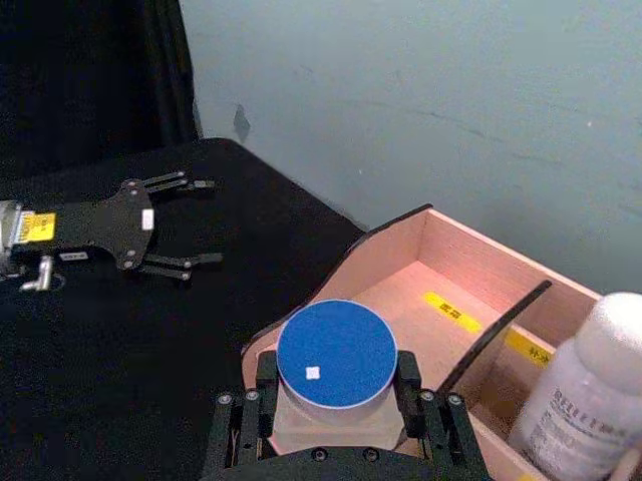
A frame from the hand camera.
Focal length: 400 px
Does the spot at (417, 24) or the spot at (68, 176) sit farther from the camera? the spot at (68, 176)
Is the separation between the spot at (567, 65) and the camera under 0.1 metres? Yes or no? no
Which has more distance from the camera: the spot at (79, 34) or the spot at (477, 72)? the spot at (79, 34)
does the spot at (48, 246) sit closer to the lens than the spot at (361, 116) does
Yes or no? yes
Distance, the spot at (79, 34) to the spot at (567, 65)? 0.840 metres
